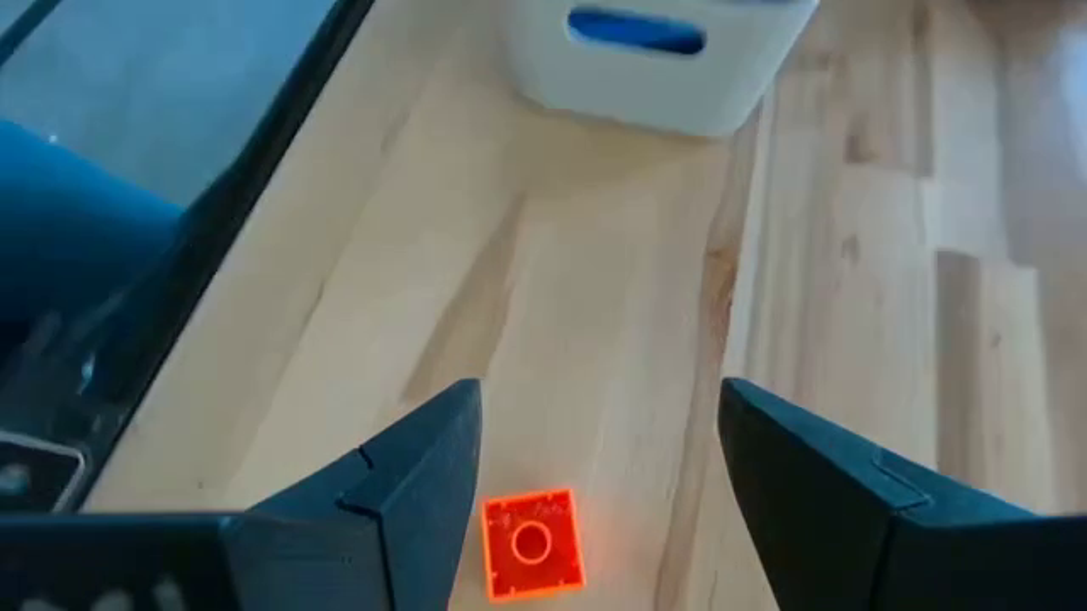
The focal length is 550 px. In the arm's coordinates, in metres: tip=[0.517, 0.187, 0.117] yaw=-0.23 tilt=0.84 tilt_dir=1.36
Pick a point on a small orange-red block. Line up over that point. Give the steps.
Small orange-red block: pixel (530, 543)
Where the gripper would land: (588, 490)
Error right in the picture ~ -0.021 m
Error up in the picture ~ -0.020 m
Picture right, in the arm's axes = (cos(yaw), sin(yaw)) = (cos(-0.23), sin(-0.23)) = (0.974, -0.228)
Picture up, in the arm's axes = (-sin(yaw), cos(yaw)) = (0.228, 0.974)
Move = error right * picture right + error up * picture up = -0.021 * (0.974, -0.228) + (-0.020) * (0.228, 0.974) = (-0.025, -0.015) m
Goal = tip + move = (0.517, 0.187) + (-0.025, -0.015) = (0.492, 0.172) m
Length of the move = sqrt((-0.025)**2 + (-0.015)**2) = 0.029 m
Lined up before moving (within 0.02 m)? 0.029 >= 0.02, so no
